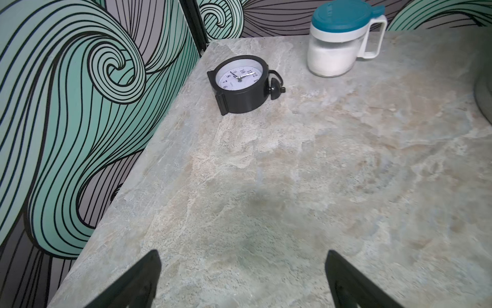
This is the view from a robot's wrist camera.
Tell me how to nudge the arm so it's aiming right at the jar located at <335, 44>.
1. left 15.1 cm / down 11.4 cm 2. left 15.1 cm / up 11.4 cm 3. right 15.1 cm / up 11.4 cm 4. right 15.1 cm / down 11.4 cm

3

Looking at this wrist-camera photo, should the end effector go up or down to be pointed right at the black clock located at <240, 83>?
1. up 2. down

1

Quick check: fingertips to the jar located at <335, 44>, along the approach axis, how far?
1. 51.6 cm 2. 25.6 cm

2

